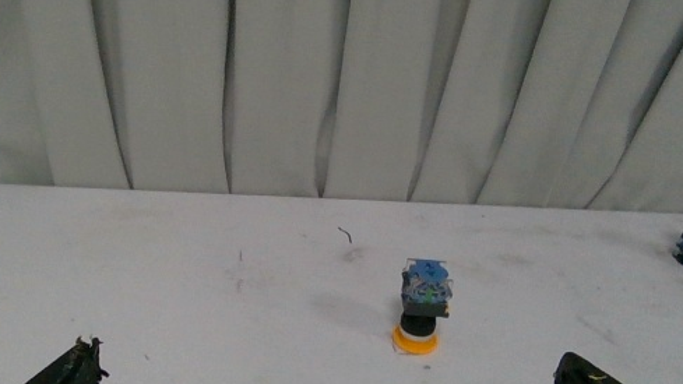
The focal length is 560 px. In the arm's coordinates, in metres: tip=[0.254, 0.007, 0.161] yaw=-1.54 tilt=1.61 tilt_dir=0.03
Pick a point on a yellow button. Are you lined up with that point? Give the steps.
Yellow button: pixel (423, 303)
Spot straight below the gripper: below the picture
Error right in the picture ~ 0.122 m
Error up in the picture ~ 0.284 m
Picture right, in the arm's axes = (cos(yaw), sin(yaw)) = (cos(-1.54), sin(-1.54)) = (0.031, -1.000)
Picture up, in the arm's axes = (-sin(yaw), cos(yaw)) = (1.000, 0.031)
Move = error right * picture right + error up * picture up = 0.122 * (0.031, -1.000) + 0.284 * (1.000, 0.031) = (0.288, -0.113) m
Goal = tip + move = (0.254, 0.007) + (0.288, -0.113) = (0.542, -0.106) m
Length of the move = sqrt(0.288**2 + (-0.113)**2) = 0.309 m
Lined up (within 0.02 m)? 0.309 >= 0.02, so no
